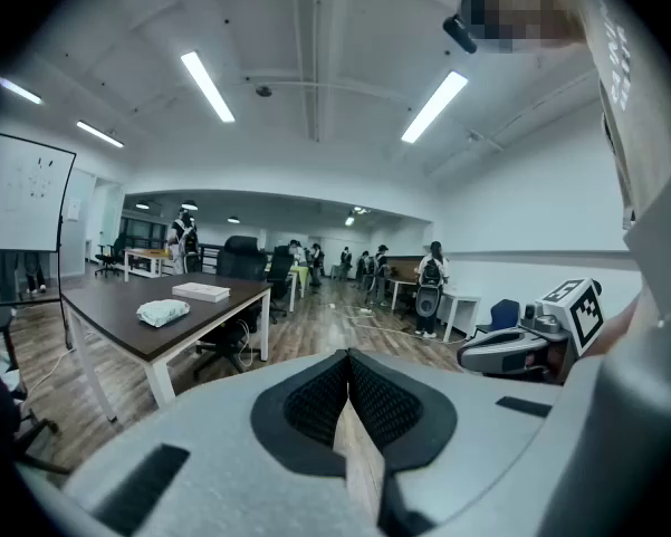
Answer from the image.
Input: Along the viewing direction, how far away is pixel x=260, y=153? In m, please.
Output: approx. 2.89 m
Input: Okay, pixel x=308, y=396 versus pixel x=360, y=161: which one's closer to the camera?
Output: pixel x=308, y=396
Input: Out of pixel x=217, y=261 and pixel x=469, y=168, which one is the farther away?
Output: pixel x=469, y=168
Input: I want the one farther from the camera, pixel x=253, y=310 or pixel x=324, y=164.
Output: pixel x=324, y=164
Input: Pixel x=324, y=164 from pixel x=308, y=396, distance? In m, please.
Output: approx. 3.66 m
Input: How long would a straight line from pixel x=253, y=310 to pixel x=260, y=153 be? In m, please.
Output: approx. 3.28 m
